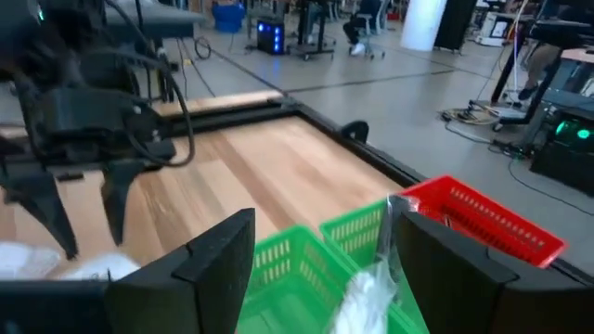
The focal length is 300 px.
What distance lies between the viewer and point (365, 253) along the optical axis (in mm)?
364

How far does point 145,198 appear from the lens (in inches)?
16.30

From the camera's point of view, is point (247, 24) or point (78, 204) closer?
point (78, 204)

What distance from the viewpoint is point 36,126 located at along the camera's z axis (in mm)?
248

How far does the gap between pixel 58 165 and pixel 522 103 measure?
4.237 meters

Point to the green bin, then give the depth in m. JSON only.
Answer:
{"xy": [306, 269], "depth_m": 0.314}

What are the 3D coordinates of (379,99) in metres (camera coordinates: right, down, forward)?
(0.967, -0.818, 3.580)

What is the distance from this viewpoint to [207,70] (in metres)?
3.885

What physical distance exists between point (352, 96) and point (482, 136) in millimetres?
1426

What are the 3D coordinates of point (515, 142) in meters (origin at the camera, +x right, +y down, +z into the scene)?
(2.113, -0.252, 2.894)

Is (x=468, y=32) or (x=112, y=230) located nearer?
(x=112, y=230)

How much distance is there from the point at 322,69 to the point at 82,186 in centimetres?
436.5

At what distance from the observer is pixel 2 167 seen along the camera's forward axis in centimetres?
23.7

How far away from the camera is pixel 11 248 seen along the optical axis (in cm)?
30.0

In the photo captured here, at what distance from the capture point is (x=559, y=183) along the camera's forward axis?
2.383 meters

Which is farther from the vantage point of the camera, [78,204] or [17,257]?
[78,204]

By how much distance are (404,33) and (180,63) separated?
4418 millimetres

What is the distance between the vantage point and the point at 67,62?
0.920 feet
